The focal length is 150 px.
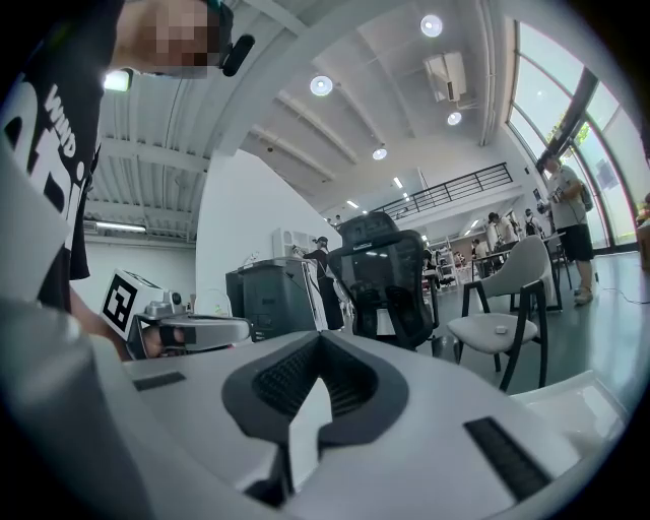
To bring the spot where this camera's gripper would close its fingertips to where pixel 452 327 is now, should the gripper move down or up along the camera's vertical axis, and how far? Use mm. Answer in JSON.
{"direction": "down", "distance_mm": 309}

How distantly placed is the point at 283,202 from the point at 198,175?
169.8 centimetres

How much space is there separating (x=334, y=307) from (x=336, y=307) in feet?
0.173

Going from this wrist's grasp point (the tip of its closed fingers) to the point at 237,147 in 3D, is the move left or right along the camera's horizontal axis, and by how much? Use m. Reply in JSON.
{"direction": "left", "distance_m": 0.939}

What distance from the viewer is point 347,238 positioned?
2.625ft

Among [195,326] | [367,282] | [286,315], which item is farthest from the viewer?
[286,315]

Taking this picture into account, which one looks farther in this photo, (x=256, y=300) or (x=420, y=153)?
(x=420, y=153)

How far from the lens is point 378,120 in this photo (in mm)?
3891

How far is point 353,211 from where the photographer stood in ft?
22.794

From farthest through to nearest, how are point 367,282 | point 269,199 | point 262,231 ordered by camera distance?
point 269,199
point 262,231
point 367,282

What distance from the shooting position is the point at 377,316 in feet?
2.528

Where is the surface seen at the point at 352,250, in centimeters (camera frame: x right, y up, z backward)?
(14.3, 2.8, -74.4)

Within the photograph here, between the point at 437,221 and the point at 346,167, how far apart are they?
4239 millimetres

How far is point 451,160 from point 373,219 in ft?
19.838

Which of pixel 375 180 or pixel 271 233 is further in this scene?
pixel 375 180

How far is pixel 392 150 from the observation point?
4956mm

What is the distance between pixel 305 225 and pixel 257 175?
4.853 ft

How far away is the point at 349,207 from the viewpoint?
6.977m

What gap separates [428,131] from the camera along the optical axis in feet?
12.662

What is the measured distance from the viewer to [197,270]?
1032 mm

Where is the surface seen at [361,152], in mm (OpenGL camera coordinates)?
(1504, 4172, -5408)

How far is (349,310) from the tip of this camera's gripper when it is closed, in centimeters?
329.8

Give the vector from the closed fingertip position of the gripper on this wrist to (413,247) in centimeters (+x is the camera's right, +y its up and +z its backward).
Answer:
(41.6, 9.3, -53.0)

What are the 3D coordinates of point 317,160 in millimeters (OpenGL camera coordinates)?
(-260, 3862, -5624)

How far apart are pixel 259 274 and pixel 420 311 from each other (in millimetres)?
1160

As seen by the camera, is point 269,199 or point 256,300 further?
point 269,199

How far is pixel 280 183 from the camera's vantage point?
316.5 centimetres
